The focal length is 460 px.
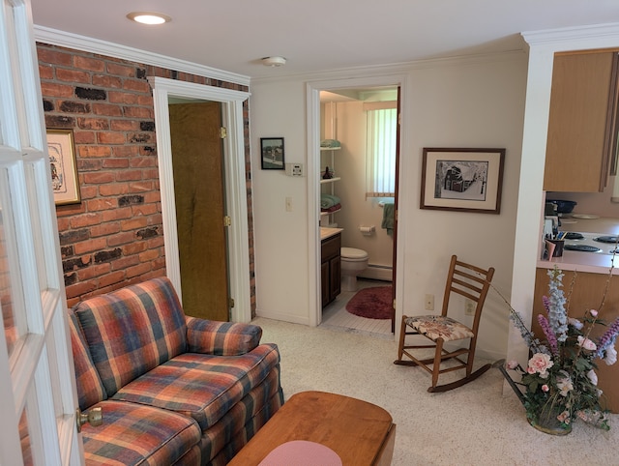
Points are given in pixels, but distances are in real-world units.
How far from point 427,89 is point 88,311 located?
2.61 metres

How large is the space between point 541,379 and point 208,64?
290cm

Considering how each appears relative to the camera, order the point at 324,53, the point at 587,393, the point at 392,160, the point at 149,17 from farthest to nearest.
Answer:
the point at 392,160 → the point at 324,53 → the point at 587,393 → the point at 149,17

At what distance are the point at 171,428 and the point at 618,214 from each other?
3.96 metres

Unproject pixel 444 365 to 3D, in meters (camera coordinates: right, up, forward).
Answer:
(0.98, -0.96, 3.32)

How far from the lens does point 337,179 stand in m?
5.33

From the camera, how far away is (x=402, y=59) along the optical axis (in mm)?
3195

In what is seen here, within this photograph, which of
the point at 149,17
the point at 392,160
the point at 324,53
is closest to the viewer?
the point at 149,17

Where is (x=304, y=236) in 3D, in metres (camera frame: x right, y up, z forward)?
(-0.05, -0.03, 3.96)

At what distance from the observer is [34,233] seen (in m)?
0.86

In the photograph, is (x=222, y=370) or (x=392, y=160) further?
(x=392, y=160)

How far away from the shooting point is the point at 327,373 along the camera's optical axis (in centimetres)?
324

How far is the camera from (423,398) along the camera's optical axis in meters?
2.92

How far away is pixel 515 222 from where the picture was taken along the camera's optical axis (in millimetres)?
3189

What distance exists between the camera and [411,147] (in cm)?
341

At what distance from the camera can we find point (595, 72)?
2.38 metres

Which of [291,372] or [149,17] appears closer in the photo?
[149,17]

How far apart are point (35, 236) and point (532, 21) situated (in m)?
2.35

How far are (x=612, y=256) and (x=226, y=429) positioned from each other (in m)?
2.43

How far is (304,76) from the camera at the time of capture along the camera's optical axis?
368 cm

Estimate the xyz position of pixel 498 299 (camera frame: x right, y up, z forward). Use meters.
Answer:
(1.37, -0.48, 3.33)

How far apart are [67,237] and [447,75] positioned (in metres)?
2.63

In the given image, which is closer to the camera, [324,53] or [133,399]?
[133,399]
